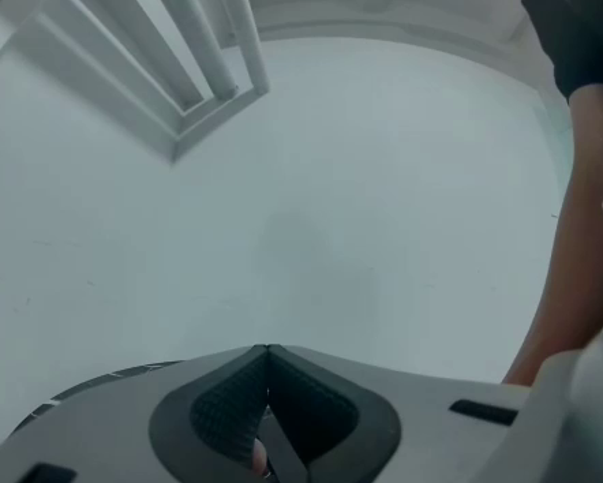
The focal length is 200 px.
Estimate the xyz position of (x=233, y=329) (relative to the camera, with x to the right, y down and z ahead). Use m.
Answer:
(-0.284, 0.384, 0.811)

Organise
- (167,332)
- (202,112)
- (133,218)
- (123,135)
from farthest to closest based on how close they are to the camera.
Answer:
1. (202,112)
2. (167,332)
3. (133,218)
4. (123,135)

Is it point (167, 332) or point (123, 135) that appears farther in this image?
point (167, 332)

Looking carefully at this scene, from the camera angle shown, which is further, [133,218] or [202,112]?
[202,112]

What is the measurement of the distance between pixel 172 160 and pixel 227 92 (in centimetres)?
46.3

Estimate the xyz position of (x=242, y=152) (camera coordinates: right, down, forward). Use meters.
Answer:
(-0.266, -0.420, 0.889)

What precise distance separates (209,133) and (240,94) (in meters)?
0.27

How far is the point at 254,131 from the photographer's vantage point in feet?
2.95

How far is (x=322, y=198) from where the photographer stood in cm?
85.0

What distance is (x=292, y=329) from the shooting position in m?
0.80

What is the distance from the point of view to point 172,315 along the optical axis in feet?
2.71

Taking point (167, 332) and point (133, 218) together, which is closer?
point (133, 218)

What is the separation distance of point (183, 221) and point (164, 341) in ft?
2.00

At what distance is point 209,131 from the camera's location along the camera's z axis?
92.3 centimetres

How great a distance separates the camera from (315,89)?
90.8 cm

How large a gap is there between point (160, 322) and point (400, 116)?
150.4cm

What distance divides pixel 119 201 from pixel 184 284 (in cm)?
46.4

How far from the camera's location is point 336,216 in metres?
0.84

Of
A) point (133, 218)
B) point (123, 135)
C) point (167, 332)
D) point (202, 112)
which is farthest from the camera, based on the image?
point (202, 112)

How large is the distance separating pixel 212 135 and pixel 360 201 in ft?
2.58

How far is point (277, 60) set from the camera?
946 mm

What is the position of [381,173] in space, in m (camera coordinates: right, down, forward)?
(0.340, -0.283, 0.845)

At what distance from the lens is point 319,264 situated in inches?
32.46
